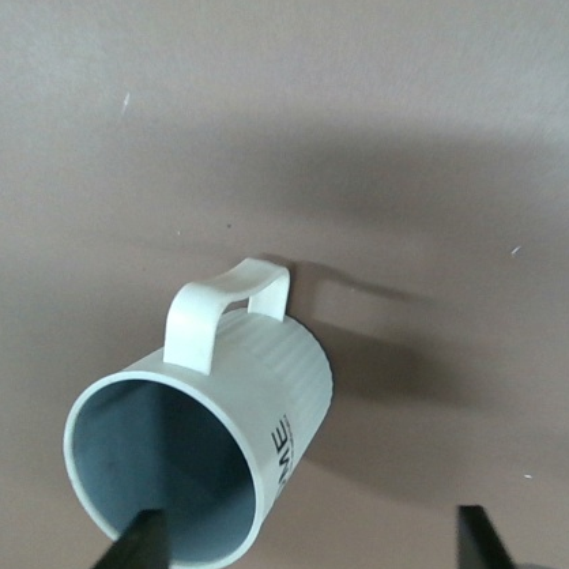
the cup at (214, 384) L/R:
Left
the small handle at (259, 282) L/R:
Left
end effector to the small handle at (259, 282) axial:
7 cm
